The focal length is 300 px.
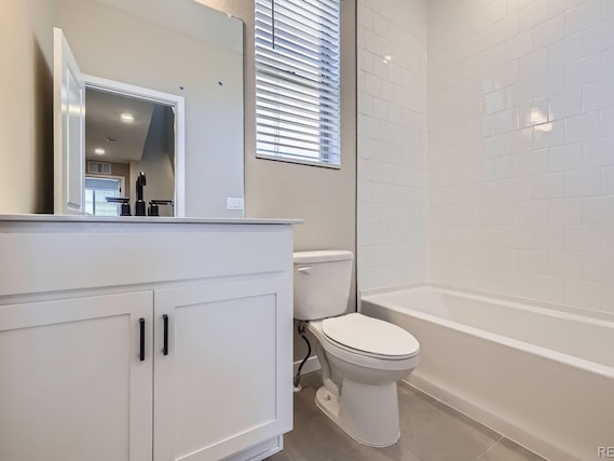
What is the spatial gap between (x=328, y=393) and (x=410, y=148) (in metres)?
1.77

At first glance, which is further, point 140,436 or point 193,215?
point 193,215

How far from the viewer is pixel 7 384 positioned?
2.45ft

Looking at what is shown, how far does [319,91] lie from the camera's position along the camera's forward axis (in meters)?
1.93

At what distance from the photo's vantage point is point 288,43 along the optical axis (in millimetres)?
1791

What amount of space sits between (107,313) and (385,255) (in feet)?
5.63

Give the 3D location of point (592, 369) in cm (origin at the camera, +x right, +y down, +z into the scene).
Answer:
(102, 50, 102)

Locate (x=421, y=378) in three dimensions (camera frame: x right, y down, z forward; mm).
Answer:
(642, 824, 1642)

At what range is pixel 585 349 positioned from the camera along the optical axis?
1465 mm

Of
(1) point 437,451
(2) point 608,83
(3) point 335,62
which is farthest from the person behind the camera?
(3) point 335,62

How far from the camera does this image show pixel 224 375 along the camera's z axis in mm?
1014

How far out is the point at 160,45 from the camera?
4.76 feet

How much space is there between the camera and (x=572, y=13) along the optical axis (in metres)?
1.55

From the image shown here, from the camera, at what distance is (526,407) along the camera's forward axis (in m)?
1.20

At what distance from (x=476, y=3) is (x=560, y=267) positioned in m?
1.81

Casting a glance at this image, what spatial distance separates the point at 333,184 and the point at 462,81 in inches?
47.9

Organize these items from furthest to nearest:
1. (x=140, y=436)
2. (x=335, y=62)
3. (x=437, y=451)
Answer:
1. (x=335, y=62)
2. (x=437, y=451)
3. (x=140, y=436)

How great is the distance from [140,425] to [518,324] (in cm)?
194

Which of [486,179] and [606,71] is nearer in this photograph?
[606,71]

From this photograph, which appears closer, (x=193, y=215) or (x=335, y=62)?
(x=193, y=215)

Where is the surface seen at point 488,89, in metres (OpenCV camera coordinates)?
(1.21, -0.94, 1.94)

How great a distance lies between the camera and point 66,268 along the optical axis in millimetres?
791

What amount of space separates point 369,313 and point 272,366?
1042 mm
